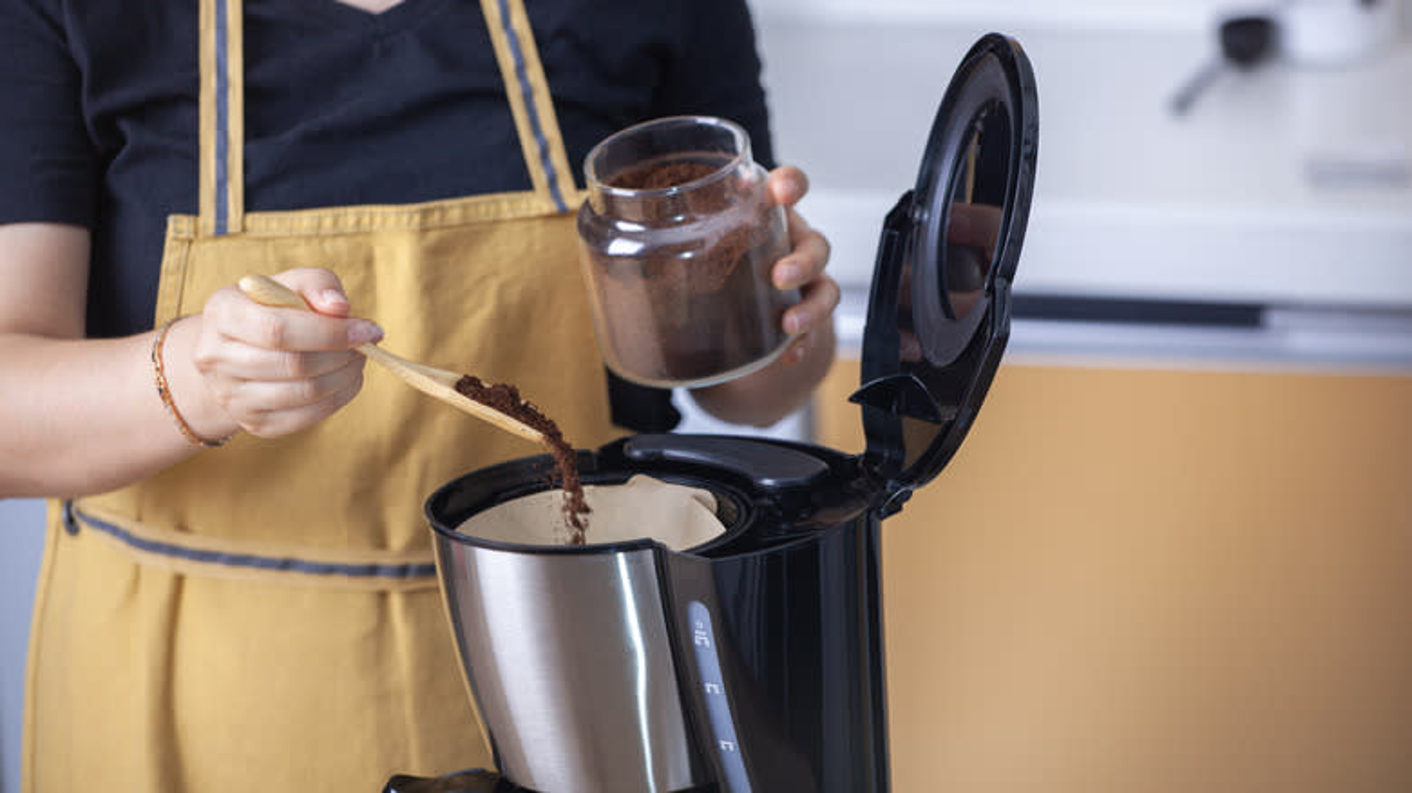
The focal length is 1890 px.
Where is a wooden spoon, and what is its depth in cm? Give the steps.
Pixel: (397, 363)
Edges: (241, 279), (542, 442)
Size in pixels = sqrt((542 - 241)^2 + (442 - 279)^2) = 342 px
Physical size ≈ 14.6 cm
Depth = focal length * physical size / size in pixels = 1890 * 14.6 / 342 = 80.7 cm
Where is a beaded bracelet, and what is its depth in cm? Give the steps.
Pixel: (169, 393)
Edges: (152, 339), (203, 448)
Size in pixels = sqrt((203 - 152)^2 + (448 - 339)^2) = 120 px
Physical size ≈ 5.5 cm
Depth = focal length * physical size / size in pixels = 1890 * 5.5 / 120 = 86.6 cm
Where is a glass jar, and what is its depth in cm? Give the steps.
Pixel: (683, 254)
Edges: (665, 120), (701, 384)
Size in pixels = sqrt((701 - 665)^2 + (384 - 120)^2) = 266 px
Physical size ≈ 13.0 cm
Depth = focal length * physical size / size in pixels = 1890 * 13.0 / 266 = 92.4 cm
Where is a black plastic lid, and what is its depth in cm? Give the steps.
Pixel: (949, 268)
Edges: (895, 489), (1007, 37)
Size in pixels = sqrt((1007 - 895)^2 + (489 - 37)^2) = 466 px
Physical size ≈ 20.2 cm
Depth = focal length * physical size / size in pixels = 1890 * 20.2 / 466 = 81.9 cm
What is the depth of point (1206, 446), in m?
1.291
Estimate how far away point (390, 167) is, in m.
0.986
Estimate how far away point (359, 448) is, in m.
0.978
